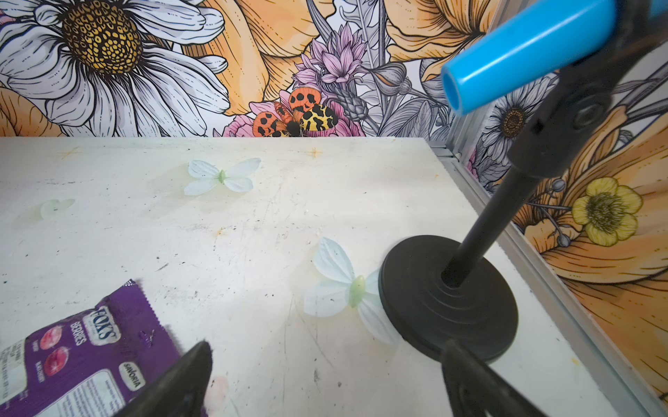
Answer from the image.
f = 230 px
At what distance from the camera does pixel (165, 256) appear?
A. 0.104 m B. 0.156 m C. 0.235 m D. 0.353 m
C.
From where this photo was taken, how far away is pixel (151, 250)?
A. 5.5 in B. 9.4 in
B.
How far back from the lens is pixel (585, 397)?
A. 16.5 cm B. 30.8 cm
A.
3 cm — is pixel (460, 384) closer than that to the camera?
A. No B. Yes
A.
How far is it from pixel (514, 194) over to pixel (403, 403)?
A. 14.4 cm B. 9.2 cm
A.
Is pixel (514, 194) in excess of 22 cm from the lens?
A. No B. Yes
A.
